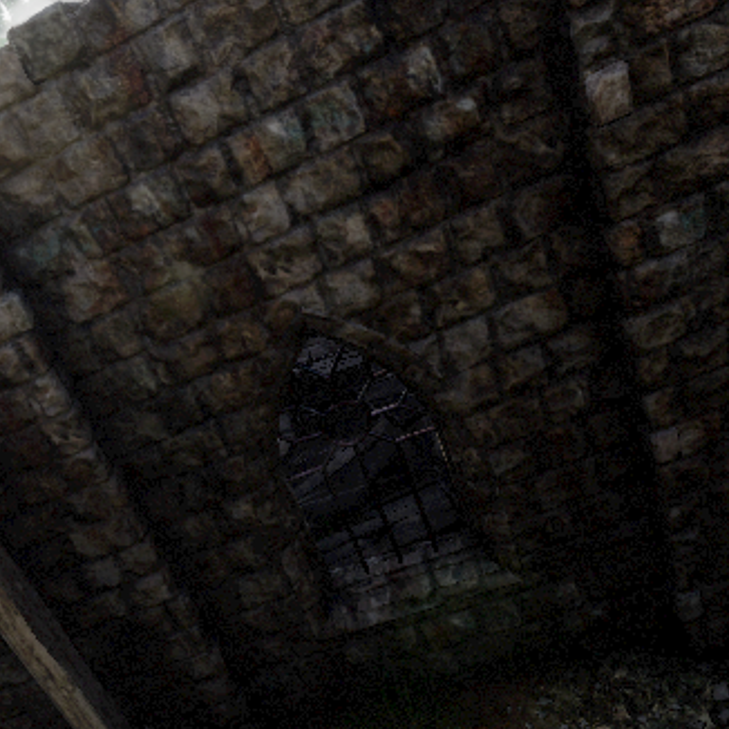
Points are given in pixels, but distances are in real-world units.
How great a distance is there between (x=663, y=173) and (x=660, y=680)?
479 centimetres

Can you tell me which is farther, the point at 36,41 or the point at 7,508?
the point at 7,508

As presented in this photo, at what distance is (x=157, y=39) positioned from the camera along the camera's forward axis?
184 inches

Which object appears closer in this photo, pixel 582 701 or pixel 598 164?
pixel 598 164

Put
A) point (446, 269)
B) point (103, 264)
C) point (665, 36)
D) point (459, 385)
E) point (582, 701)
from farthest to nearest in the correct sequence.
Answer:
point (582, 701) > point (459, 385) > point (446, 269) > point (103, 264) > point (665, 36)

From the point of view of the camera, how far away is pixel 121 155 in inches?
195

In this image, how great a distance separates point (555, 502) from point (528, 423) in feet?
2.90

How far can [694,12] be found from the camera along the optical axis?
487cm

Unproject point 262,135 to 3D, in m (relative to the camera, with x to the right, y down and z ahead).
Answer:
(-0.75, -1.63, 5.05)

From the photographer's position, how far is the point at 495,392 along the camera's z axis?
20.4ft

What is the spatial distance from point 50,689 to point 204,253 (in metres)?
3.80

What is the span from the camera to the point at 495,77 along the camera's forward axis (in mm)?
5131

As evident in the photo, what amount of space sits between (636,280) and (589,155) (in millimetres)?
981

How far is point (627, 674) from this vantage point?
742 cm

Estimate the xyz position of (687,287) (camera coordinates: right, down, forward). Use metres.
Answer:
(2.28, -0.56, 5.68)

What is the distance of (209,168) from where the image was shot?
511 cm

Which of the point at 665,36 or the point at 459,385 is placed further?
the point at 459,385

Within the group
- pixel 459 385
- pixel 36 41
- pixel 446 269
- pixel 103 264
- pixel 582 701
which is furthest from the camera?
pixel 582 701

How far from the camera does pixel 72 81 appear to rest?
15.4 ft

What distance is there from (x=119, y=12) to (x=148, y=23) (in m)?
0.20

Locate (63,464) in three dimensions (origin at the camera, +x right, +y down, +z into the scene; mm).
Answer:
(-2537, 833, 5662)

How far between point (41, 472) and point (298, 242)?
2.88 metres

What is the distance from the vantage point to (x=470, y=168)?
5.39m
